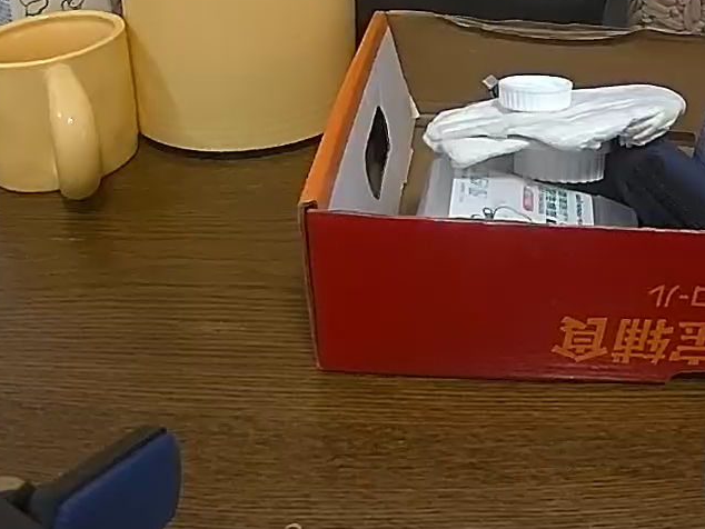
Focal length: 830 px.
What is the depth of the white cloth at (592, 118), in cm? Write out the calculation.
Actual span ≈ 10.1 cm
Edges: (425, 139), (684, 108)
Span in pixels = √((684 - 425)² + (139 - 108)²) = 261 px
Distance = focal length · actual span / span in pixels = 830 · 10.1 / 261 = 32.1 cm
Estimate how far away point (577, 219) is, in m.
0.308
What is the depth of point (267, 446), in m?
0.273
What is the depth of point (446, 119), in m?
0.327
